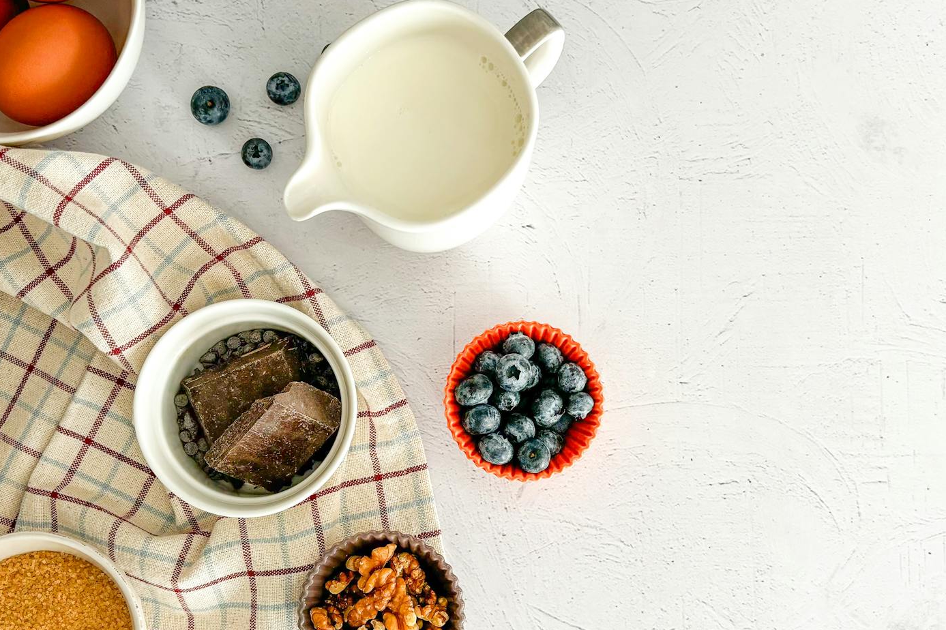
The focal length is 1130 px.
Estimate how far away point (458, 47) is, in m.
0.466
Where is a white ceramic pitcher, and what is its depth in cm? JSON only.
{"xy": [493, 161], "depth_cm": 46.5}
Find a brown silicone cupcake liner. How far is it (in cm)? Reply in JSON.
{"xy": [435, 581], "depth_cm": 48.1}
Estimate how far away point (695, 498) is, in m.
0.516
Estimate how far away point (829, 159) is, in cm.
52.1
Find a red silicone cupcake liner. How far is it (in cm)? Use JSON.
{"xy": [575, 429], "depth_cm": 48.5}
